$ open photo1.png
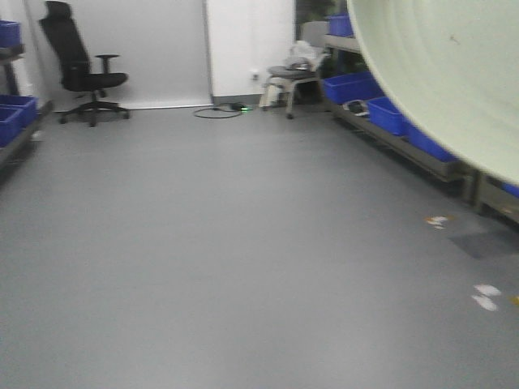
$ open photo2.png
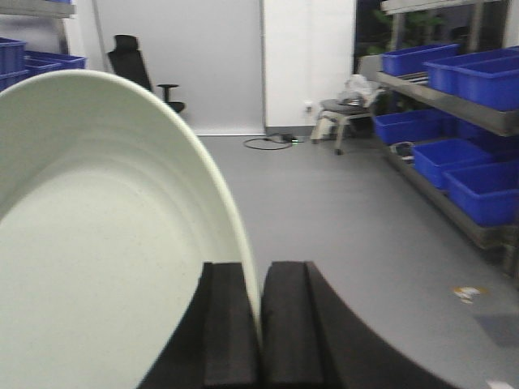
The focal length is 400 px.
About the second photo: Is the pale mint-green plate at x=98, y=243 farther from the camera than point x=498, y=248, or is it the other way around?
point x=498, y=248
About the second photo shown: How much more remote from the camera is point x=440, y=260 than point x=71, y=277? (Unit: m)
1.77 metres
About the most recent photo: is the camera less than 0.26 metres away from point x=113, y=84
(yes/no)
yes
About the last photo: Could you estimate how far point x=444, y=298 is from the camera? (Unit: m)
1.72 metres
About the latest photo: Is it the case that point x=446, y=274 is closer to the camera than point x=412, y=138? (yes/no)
yes
